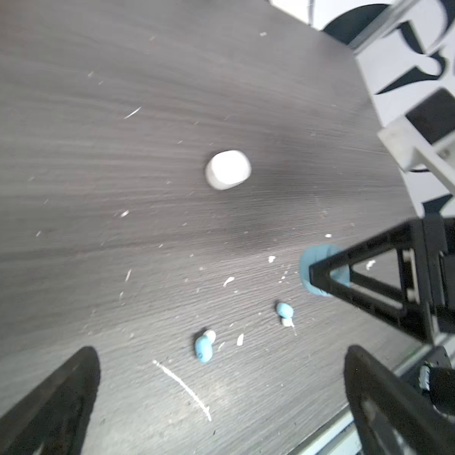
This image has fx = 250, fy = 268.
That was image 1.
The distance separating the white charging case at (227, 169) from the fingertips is 0.243 metres.
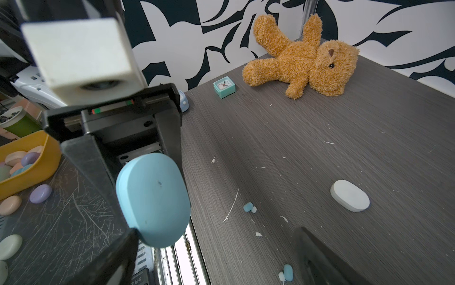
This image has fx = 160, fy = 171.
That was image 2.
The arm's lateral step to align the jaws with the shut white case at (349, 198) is 0.249 metres to the right.
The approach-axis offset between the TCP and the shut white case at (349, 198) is 0.156 metres.
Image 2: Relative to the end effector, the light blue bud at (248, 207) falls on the right.
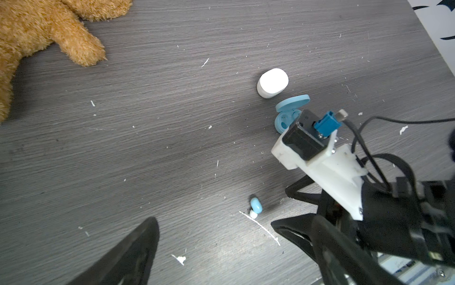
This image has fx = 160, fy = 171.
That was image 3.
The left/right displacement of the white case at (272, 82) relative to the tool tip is 0.074 metres to the right.
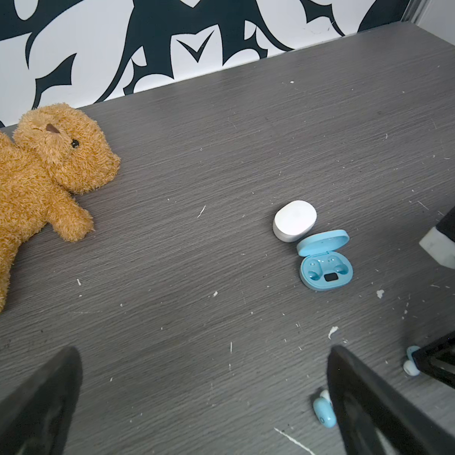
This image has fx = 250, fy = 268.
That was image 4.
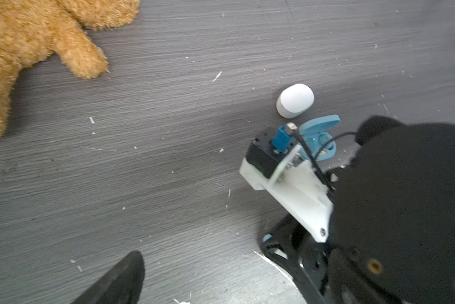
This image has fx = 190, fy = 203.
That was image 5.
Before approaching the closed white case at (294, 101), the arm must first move 0.095 metres to the right and 0.022 metres up.
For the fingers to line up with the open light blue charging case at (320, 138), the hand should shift 0.134 metres to the right.
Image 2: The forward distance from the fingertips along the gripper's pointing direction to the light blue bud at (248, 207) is 0.180 metres.
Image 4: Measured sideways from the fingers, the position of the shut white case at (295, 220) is 0.126 metres to the right.
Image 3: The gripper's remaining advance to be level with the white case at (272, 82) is 0.231 metres.
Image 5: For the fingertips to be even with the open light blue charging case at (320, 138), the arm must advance 0.205 metres.
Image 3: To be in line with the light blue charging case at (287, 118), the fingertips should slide 0.099 metres to the right.
